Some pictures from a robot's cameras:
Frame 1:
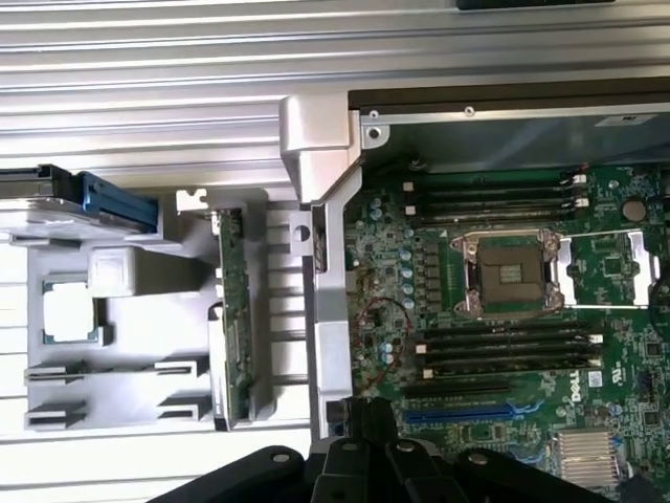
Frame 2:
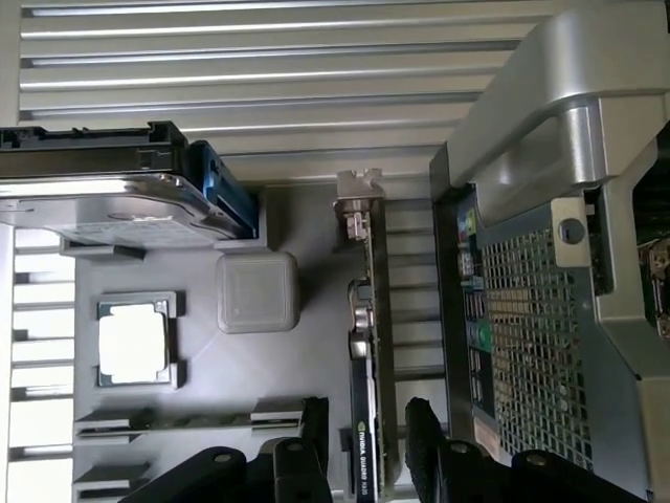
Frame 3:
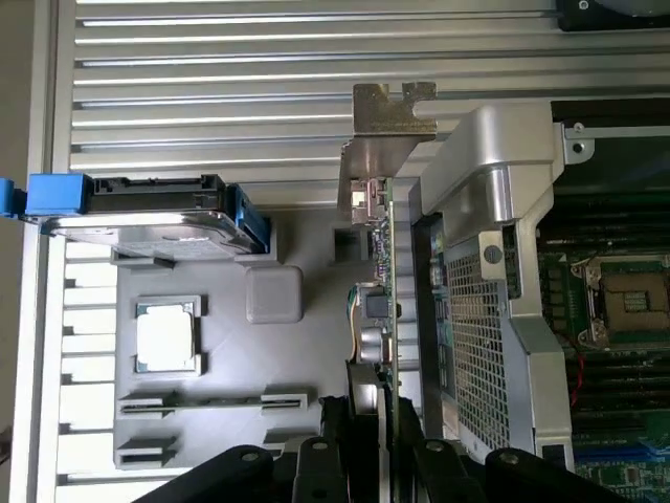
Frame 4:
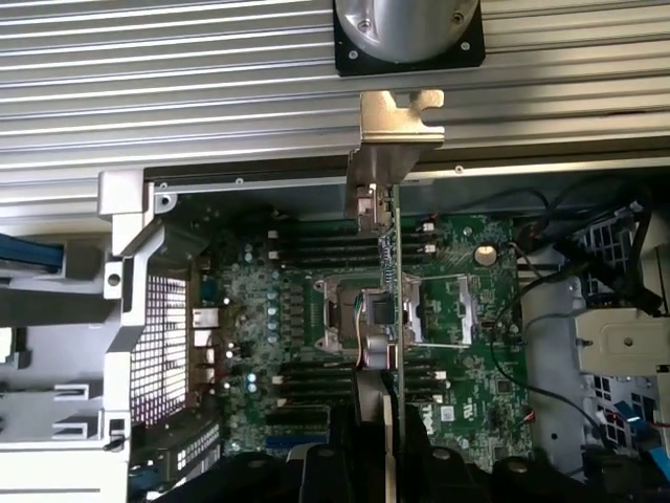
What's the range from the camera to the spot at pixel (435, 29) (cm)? ~40.3 centimetres.
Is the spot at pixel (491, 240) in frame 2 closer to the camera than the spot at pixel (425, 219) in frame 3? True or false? True.
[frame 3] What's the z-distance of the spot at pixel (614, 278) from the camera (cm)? ~33.7 centimetres.
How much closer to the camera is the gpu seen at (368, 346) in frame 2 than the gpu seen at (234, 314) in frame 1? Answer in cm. 10.1 centimetres.
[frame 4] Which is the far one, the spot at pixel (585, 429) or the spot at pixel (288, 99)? The spot at pixel (288, 99).
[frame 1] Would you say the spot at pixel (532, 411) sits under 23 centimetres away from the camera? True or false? False.
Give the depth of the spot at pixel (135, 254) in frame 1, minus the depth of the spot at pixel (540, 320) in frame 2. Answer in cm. 5.7 centimetres.
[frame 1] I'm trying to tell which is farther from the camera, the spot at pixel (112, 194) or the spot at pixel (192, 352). The spot at pixel (192, 352).
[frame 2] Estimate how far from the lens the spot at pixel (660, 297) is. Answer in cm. ~27.1 centimetres.
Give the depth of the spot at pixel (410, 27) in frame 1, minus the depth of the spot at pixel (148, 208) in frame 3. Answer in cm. 18.9 centimetres.
